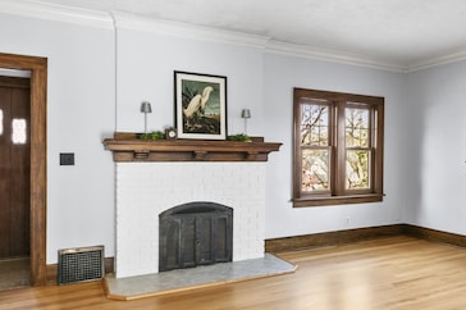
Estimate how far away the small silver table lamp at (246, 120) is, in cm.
546.5
